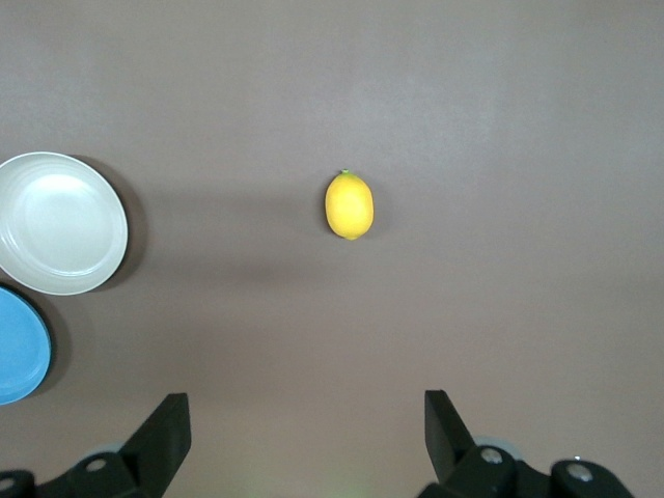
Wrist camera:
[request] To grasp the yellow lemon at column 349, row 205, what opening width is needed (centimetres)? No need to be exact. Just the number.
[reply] 7
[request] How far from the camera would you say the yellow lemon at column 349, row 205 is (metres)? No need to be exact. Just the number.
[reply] 0.51
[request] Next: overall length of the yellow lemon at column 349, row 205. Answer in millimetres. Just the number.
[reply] 91
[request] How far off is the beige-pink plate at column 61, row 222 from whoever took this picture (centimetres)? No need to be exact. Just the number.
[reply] 55
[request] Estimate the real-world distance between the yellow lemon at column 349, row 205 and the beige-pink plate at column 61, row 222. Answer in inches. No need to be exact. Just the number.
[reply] 16
